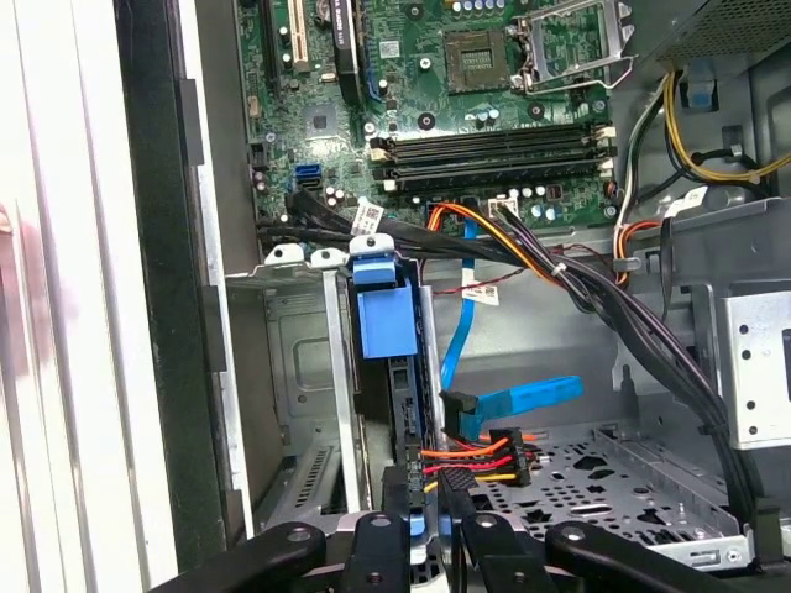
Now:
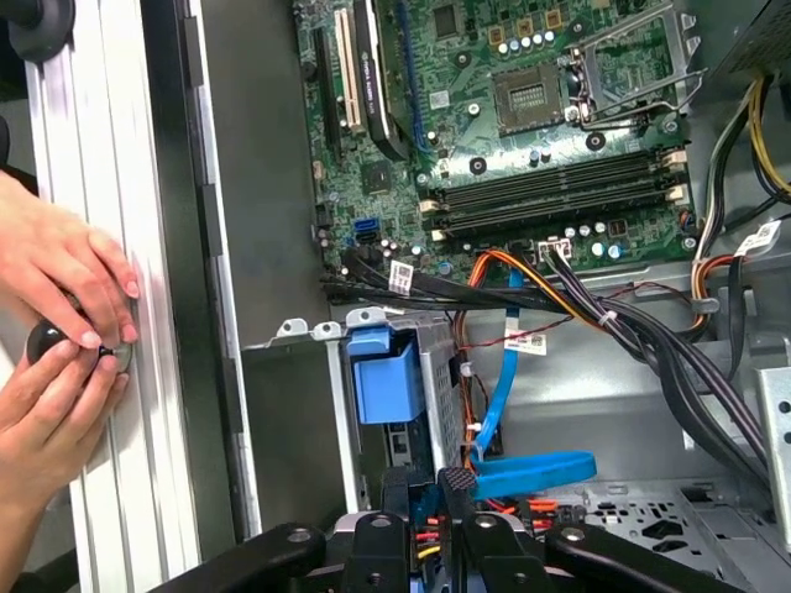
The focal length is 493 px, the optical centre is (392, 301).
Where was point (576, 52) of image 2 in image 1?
[523, 23]
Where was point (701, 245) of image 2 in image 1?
[622, 212]
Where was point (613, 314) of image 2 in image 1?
[564, 266]
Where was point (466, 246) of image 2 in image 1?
[415, 199]
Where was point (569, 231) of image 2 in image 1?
[513, 192]
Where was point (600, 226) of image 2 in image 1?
[540, 189]
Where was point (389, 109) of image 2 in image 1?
[360, 42]
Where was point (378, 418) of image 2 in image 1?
[381, 352]
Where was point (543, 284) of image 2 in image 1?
[501, 236]
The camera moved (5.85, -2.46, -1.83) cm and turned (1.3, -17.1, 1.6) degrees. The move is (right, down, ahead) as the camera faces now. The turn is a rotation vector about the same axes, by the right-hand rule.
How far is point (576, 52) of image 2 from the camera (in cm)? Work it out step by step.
Same point in image 1: (523, 23)
Lens distortion: small
Without the rotation = (523, 23) rotated by (-1.3, 17.1, -1.6) degrees = (687, -5)
Parallax in x = 687 - 576 = 111 px
Pixels from centre = 687 - 392 = 295 px
Depth = (focal length * move right - pixels from centre * move ahead) / parallax = (493 * 5.85 - 295 * (-1.83)) / 111 = (2884.05 - (-539.85)) / 111 = 3423.9 / 111 = 30.8 cm
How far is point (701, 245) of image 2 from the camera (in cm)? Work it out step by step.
Same point in image 1: (622, 212)
Lens distortion: small
Without the rotation = (622, 212) rotated by (-1.3, 17.1, -1.6) degrees = (833, 195)
Parallax in x = 833 - 701 = 132 px
Pixels from centre = 833 - 392 = 441 px
Depth = (focal length * move right - pixels from centre * move ahead) / parallax = (493 * 5.85 - 441 * (-1.83)) / 132 = (2884.05 - (-807.03)) / 132 = 3691.08 / 132 = 28.0 cm
